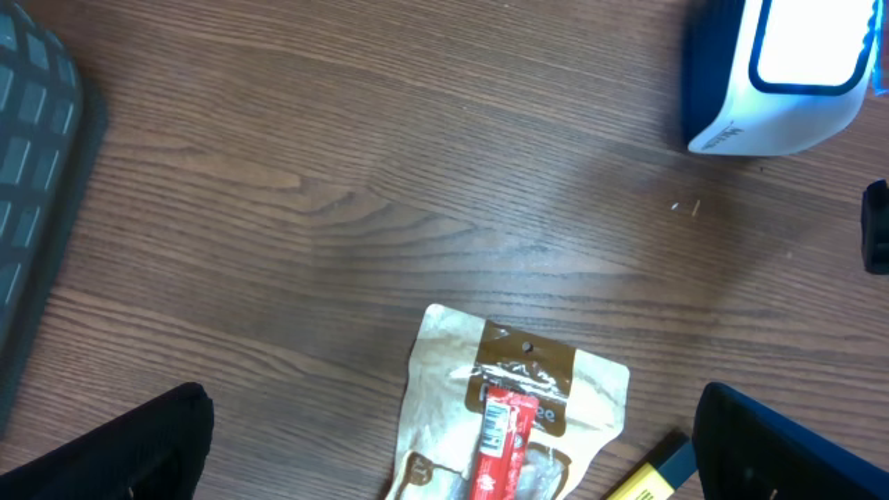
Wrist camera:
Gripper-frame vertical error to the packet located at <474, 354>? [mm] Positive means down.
131
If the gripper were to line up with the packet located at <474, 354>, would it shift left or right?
right
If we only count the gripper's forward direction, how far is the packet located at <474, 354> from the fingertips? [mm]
181
